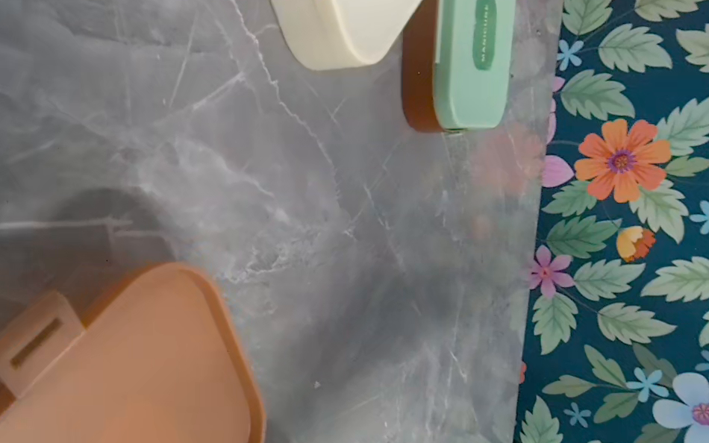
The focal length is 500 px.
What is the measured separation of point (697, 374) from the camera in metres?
0.638

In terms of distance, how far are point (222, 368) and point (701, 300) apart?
24.44 inches

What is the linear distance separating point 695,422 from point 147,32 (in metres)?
0.707

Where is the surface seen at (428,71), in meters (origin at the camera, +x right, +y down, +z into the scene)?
(0.036, -0.077, 0.300)

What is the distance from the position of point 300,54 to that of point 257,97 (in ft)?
0.096

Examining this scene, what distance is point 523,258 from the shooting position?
0.597 m

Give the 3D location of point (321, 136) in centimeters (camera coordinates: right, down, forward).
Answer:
(-1.8, -3.7, 24.1)

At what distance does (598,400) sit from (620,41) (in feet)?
1.306

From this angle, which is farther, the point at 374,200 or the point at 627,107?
the point at 627,107

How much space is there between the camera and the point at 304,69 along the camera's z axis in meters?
0.225

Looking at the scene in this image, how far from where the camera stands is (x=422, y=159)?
344 mm

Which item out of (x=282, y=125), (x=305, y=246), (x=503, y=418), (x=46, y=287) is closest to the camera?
(x=46, y=287)

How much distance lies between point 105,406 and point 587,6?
27.31 inches

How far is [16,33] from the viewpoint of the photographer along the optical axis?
0.117 m

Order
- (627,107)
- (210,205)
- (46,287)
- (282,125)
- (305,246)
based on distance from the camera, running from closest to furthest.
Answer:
(46,287) < (210,205) < (282,125) < (305,246) < (627,107)

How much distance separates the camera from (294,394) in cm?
23.9

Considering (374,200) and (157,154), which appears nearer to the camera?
(157,154)

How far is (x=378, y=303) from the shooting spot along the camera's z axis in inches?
12.18

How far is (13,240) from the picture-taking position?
0.386 feet

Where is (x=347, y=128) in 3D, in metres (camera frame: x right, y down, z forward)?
(-0.007, -0.043, 0.260)

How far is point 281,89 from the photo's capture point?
212 millimetres

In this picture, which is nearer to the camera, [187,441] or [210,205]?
[187,441]

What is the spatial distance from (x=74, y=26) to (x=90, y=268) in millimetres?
65
